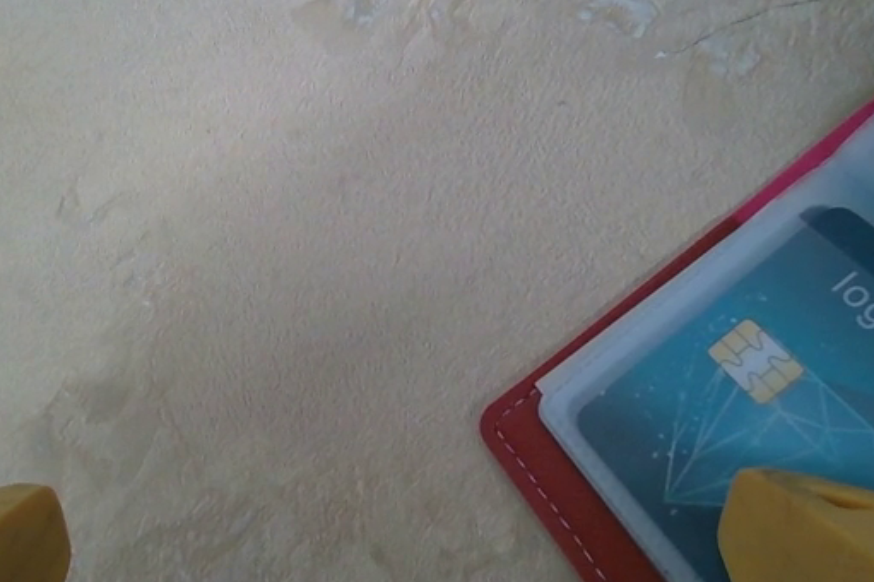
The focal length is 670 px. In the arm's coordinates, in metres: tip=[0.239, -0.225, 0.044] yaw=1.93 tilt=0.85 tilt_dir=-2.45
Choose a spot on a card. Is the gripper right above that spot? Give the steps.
Card: at (797, 370)
Where the gripper would land: (446, 504)
Offset right in the image ≈ 0.057 m
Offset up in the image ≈ 0.019 m
Image right, in the arm's axes = (cos(yaw), sin(yaw)) = (cos(1.93), sin(1.93)) = (-0.352, 0.936)
Image up, in the arm's axes = (-sin(yaw), cos(yaw)) = (-0.936, -0.352)
Move = offset right × image right + offset up × image up = 0.057 × (-0.352, 0.936) + 0.019 × (-0.936, -0.352) = (-0.038, 0.047) m
Goal = tip + move = (0.239, -0.225) + (-0.038, 0.047) = (0.201, -0.178) m
Distance to move = √((-0.038)² + 0.047²) = 0.060 m
Lined up (within 0.02 m)? 0.060 ≥ 0.02, so no
